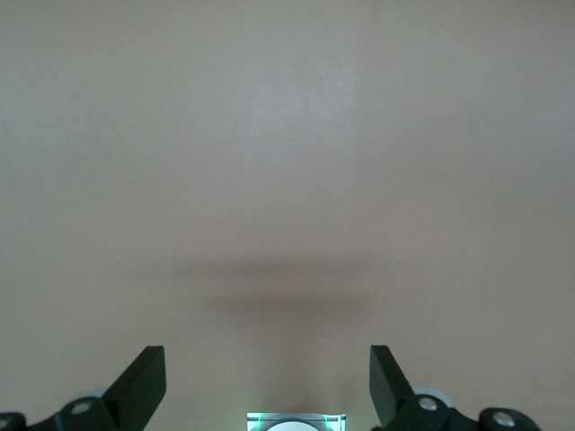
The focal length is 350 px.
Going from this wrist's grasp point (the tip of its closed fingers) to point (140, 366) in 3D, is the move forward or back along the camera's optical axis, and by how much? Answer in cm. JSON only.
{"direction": "back", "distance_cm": 3.3}

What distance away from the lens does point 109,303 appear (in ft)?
2.087

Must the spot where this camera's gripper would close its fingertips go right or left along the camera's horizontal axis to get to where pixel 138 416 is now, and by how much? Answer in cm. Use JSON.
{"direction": "left", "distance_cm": 4.5}

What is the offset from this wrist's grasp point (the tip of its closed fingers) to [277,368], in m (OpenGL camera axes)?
(-0.015, -0.221, -0.495)

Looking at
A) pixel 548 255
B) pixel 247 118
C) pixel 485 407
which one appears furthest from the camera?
pixel 485 407

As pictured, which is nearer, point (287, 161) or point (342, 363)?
point (287, 161)

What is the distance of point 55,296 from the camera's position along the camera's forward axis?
633mm

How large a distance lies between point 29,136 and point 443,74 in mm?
708

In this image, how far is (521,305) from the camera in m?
0.641

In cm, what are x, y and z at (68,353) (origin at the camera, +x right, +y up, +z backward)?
(-41.8, -25.3, -65.1)

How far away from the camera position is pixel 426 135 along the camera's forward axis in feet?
1.942

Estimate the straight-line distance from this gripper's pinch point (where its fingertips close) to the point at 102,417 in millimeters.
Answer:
78

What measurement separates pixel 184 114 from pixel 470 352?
0.678 metres

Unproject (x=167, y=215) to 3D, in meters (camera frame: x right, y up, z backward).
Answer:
(-0.216, 0.006, -0.611)

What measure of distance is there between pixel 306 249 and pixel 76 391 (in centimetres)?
52.3

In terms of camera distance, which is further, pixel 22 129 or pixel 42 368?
pixel 42 368

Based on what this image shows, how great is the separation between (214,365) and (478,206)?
56.5cm

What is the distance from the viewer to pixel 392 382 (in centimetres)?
11.8

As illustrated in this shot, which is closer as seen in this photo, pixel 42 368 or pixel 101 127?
pixel 101 127

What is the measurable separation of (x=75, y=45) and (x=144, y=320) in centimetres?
48.6

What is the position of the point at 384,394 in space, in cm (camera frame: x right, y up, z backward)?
(3.4, -6.4, -12.6)

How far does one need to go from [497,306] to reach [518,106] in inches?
14.11

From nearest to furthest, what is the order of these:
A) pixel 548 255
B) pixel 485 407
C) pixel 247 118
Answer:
pixel 247 118, pixel 548 255, pixel 485 407

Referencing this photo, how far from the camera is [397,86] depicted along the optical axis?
1.900 feet

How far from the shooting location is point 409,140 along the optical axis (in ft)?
1.947

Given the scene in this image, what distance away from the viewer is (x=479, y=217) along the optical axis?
0.615 metres

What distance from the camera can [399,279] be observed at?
24.88 inches
